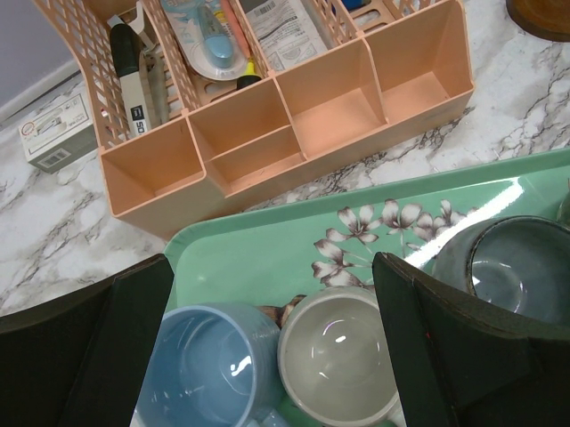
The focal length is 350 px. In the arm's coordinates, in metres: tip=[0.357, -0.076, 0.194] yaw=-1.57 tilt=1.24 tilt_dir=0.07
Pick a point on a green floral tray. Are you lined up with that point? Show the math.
Green floral tray: at (264, 257)
Going straight down, the gripper lands at: (304, 294)
Error right in the image ≈ -0.048 m
Error up in the image ≈ 0.046 m
Image right, in the arm's axes = (cos(yaw), sin(yaw)) = (cos(-1.57), sin(-1.57)) = (0.001, -1.000)
Image up, in the arm's axes = (-sin(yaw), cos(yaw)) = (1.000, 0.001)
Move = error right × image right + error up × image up = -0.048 × (0.001, -1.000) + 0.046 × (1.000, 0.001) = (0.046, 0.048) m
New position = tip + move = (0.357, -0.076) + (0.046, 0.048) = (0.403, -0.028) m
Length of the move = √(0.046² + 0.048²) = 0.066 m
Lined up (within 0.02 m)? 0.066 ≥ 0.02, so no
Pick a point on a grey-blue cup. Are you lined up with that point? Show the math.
Grey-blue cup: at (212, 374)
Going straight down, the gripper lands at: (304, 294)
Error right in the image ≈ -0.094 m
Error up in the image ≈ -0.056 m
Image right, in the arm's axes = (cos(yaw), sin(yaw)) = (cos(-1.57), sin(-1.57)) = (0.001, -1.000)
Image up, in the arm's axes = (-sin(yaw), cos(yaw)) = (1.000, 0.001)
Move = error right × image right + error up × image up = -0.094 × (0.001, -1.000) + (-0.056) × (1.000, 0.001) = (-0.056, 0.094) m
New position = tip + move = (0.357, -0.076) + (-0.056, 0.094) = (0.301, 0.018) m
Length of the move = √((-0.056)² + 0.094²) = 0.109 m
Lined up (within 0.02 m)? 0.109 ≥ 0.02, so no
